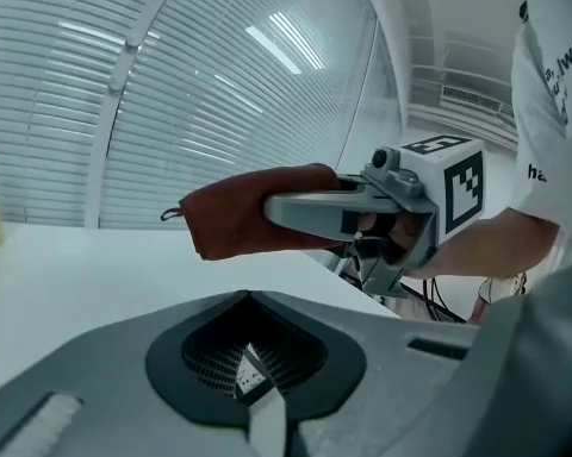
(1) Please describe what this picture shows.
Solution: A person operates a hand-held gripper holding a reddish-brown cloth above a white surface, with window blinds in the background and part of another gripper in the foreground.
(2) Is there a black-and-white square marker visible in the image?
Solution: Yes, a black-and-white square marker is visible.
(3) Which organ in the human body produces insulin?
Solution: The pancreas
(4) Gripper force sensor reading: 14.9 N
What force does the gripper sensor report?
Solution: 14.9 N
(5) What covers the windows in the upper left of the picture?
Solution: Horizontal blinds
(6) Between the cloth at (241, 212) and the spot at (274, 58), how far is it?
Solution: ~608 millimeters.
